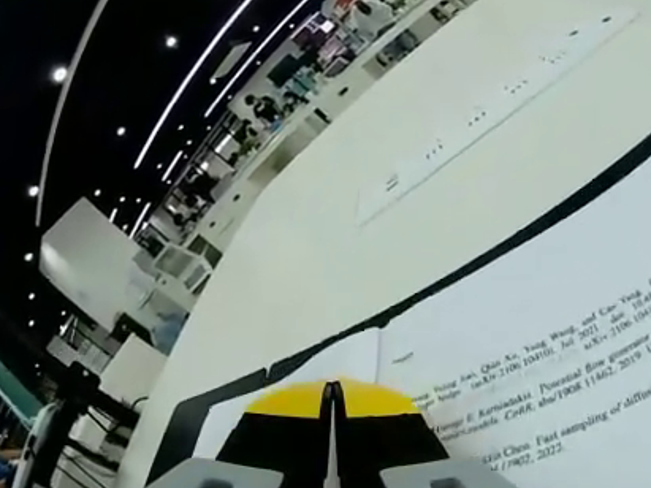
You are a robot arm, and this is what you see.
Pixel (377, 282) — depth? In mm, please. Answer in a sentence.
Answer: The distance from the camera to pixel (377, 282) is 205 millimetres.
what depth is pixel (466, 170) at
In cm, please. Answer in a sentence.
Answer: Seen from the camera, pixel (466, 170) lies at a depth of 20.6 centimetres.
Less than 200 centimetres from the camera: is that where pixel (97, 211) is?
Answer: no
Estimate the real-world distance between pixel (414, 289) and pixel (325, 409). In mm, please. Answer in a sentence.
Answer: The actual distance between pixel (414, 289) and pixel (325, 409) is close to 98 millimetres.
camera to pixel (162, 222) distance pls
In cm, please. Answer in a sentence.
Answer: The camera is separated from pixel (162, 222) by 494.0 centimetres.
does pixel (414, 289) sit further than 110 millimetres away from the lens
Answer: yes
